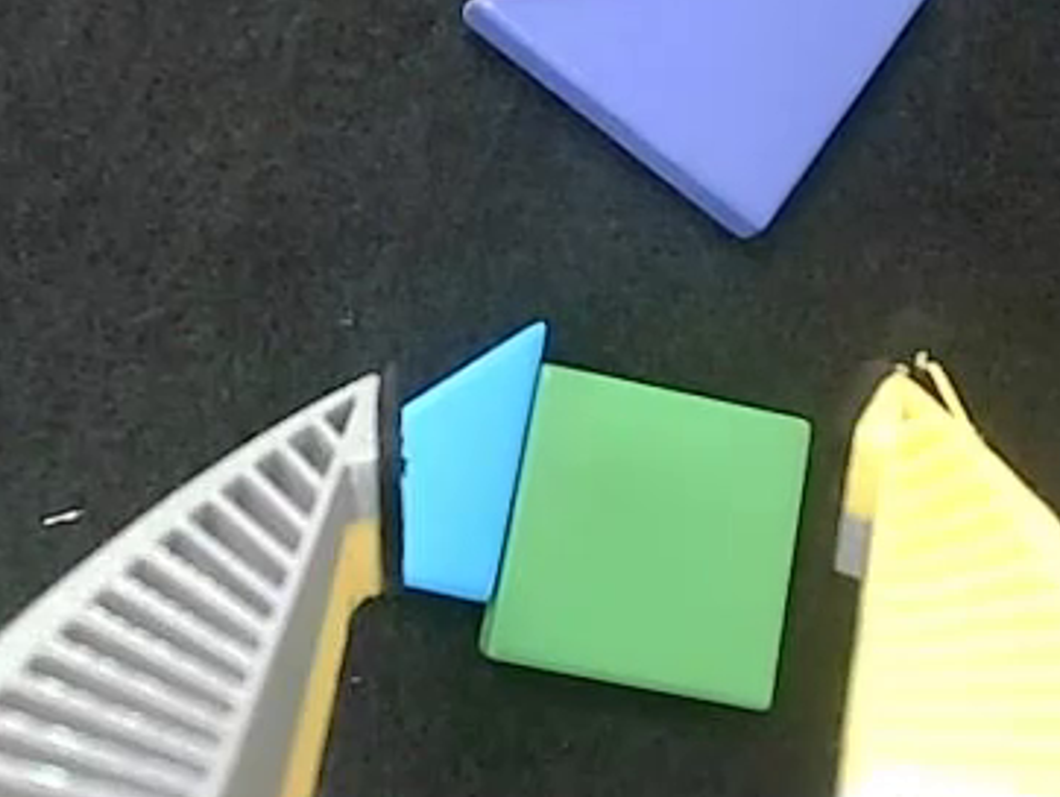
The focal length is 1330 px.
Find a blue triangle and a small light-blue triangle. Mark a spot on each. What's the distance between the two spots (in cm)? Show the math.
Blue triangle: pixel (718, 74), depth ≈ 17.0 cm
Small light-blue triangle: pixel (467, 461), depth ≈ 15.5 cm
Gap across the image ≈ 5.7 cm
Depth gap = 17.0 - 15.5 = 1.5 cm
Straight-line distance = √(gap across the image² + depth gap²) = √(5.7² + 1.5²) = 5.9 cm
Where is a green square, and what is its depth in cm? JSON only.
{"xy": [651, 531], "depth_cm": 15.7}
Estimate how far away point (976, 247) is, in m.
0.179
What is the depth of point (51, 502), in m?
0.156
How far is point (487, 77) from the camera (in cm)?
17.3
